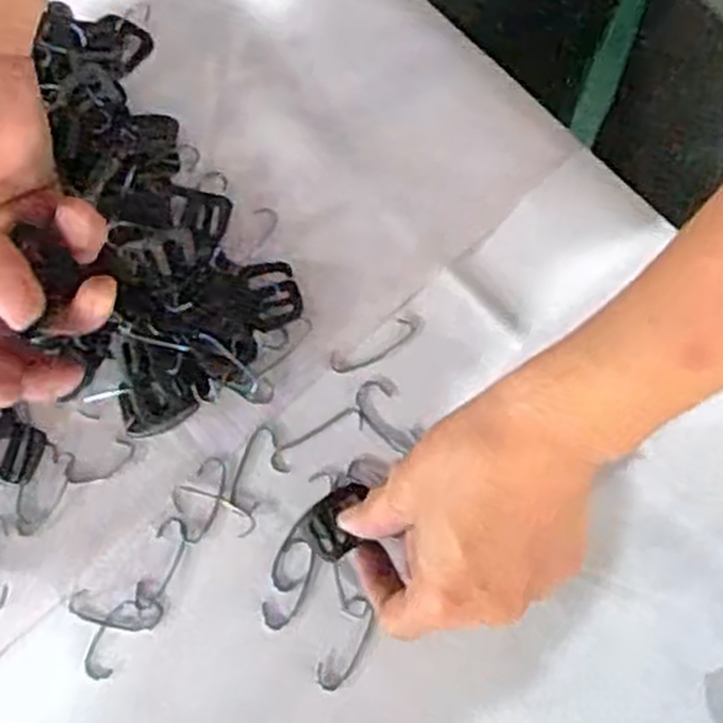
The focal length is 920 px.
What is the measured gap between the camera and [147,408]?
40.8 cm

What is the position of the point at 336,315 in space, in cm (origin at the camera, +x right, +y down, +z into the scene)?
(-1.2, -2.1, 41.9)

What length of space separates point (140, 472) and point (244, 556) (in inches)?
2.34

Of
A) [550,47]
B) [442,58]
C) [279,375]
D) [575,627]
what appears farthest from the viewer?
[550,47]

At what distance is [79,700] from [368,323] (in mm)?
200

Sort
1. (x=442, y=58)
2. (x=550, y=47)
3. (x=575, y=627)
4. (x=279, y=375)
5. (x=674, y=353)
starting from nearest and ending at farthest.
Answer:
(x=674, y=353) < (x=575, y=627) < (x=279, y=375) < (x=442, y=58) < (x=550, y=47)

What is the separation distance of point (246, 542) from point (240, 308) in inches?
4.09

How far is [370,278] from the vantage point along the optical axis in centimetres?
42.5

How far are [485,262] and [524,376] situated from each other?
129 millimetres

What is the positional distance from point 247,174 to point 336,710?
0.244 metres

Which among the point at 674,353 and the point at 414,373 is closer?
the point at 674,353

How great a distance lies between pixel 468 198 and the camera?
0.432m

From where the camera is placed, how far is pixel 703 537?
1.249 ft

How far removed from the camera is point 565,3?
675 mm

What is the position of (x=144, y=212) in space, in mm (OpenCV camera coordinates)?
(-101, -69, 427)

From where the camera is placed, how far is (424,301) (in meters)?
0.417

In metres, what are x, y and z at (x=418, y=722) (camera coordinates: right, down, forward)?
(0.023, 0.145, 0.371)

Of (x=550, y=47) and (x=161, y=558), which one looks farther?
(x=550, y=47)

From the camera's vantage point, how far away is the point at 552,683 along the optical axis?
1.215ft

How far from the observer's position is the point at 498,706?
0.370 meters

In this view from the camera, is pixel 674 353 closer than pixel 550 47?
Yes

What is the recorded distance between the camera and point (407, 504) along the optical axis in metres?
0.331

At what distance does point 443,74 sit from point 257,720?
31.0cm
